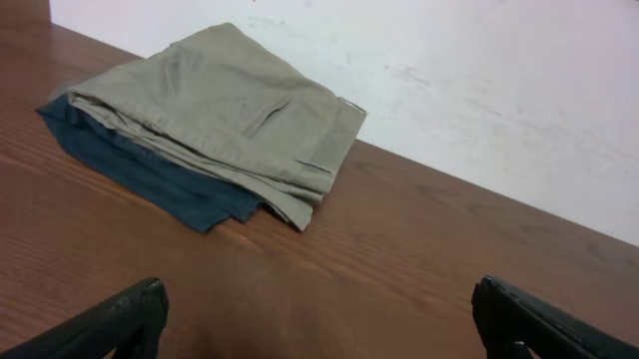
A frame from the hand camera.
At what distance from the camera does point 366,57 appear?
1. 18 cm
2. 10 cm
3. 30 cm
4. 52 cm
4
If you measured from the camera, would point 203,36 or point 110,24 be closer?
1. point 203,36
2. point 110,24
1
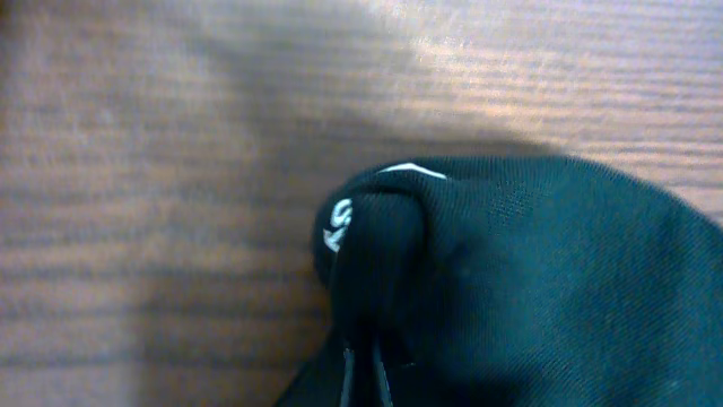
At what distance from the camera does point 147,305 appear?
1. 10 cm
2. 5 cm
1
